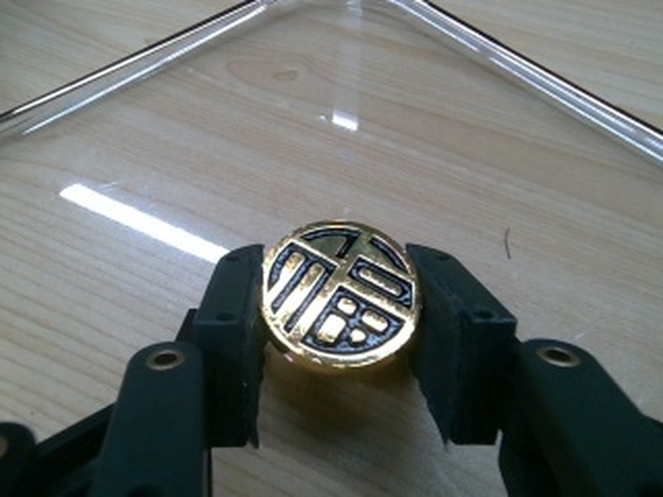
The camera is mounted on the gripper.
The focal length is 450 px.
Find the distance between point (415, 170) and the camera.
14.9 cm
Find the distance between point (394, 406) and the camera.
10.7 cm
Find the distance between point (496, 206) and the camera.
14.3 cm
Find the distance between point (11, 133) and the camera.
14.5 cm
